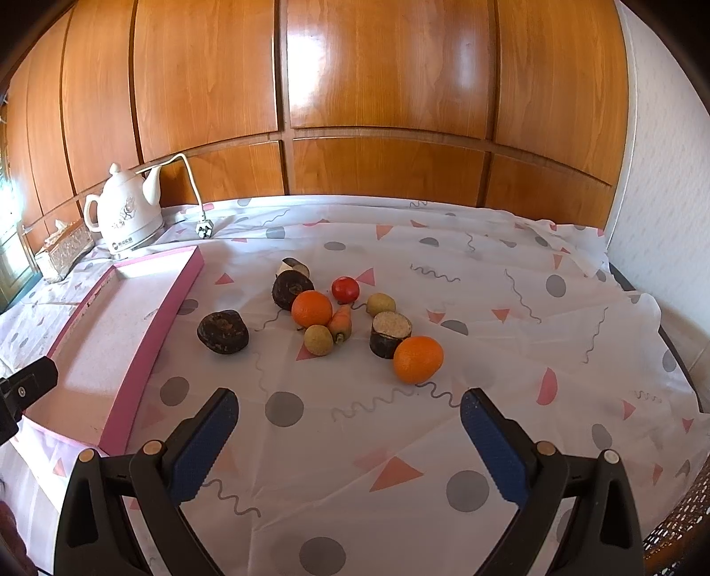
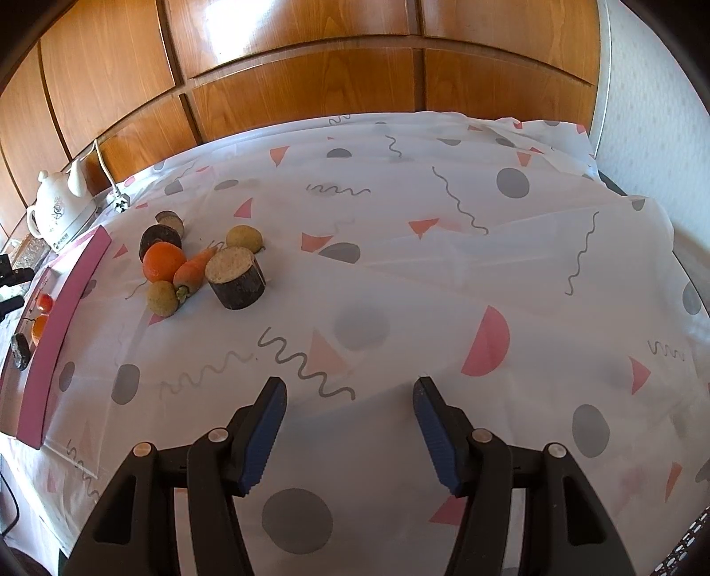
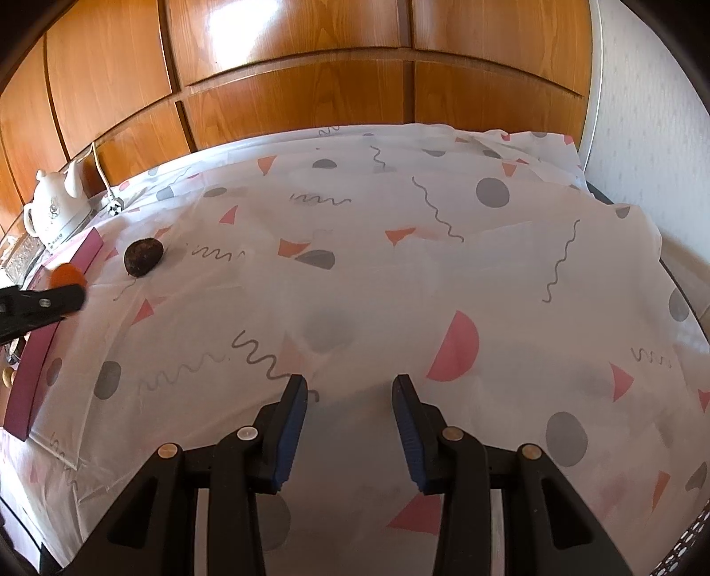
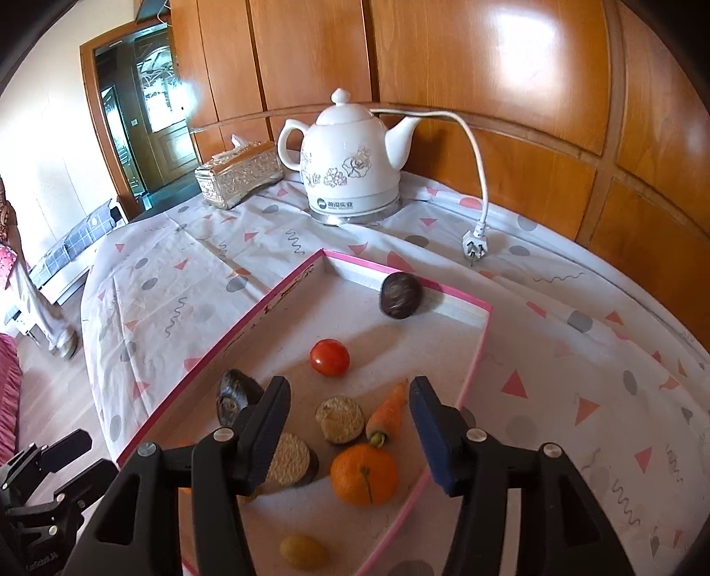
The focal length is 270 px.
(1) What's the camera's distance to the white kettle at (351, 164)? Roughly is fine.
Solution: 32 centimeters from the camera.
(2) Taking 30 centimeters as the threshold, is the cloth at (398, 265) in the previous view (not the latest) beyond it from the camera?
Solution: nope
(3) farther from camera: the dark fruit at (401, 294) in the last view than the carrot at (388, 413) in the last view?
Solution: yep
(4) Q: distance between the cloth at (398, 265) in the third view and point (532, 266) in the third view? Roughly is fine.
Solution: I get 10 centimeters.
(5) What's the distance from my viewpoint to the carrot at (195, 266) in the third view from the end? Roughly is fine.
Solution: About 18 centimeters.
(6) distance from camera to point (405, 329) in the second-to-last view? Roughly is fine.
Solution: It's roughly 14 centimeters from the lens.
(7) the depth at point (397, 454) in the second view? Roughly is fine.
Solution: Looks like 10 centimeters.
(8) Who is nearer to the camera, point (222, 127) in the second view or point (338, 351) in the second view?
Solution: Looks like point (338, 351) in the second view.
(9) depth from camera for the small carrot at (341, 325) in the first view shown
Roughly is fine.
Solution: The small carrot at (341, 325) in the first view shown sits about 24 centimeters away.
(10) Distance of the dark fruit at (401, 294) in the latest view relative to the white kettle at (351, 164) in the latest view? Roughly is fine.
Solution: 20 centimeters
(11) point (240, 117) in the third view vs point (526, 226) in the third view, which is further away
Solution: Point (240, 117) in the third view is farther.
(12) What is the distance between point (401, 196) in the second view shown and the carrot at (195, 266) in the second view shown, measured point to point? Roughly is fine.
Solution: Approximately 18 centimeters.
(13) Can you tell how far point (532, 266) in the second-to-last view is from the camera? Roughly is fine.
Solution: 17 centimeters.
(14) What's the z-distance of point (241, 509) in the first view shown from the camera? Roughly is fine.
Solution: Somewhere near 13 centimeters.
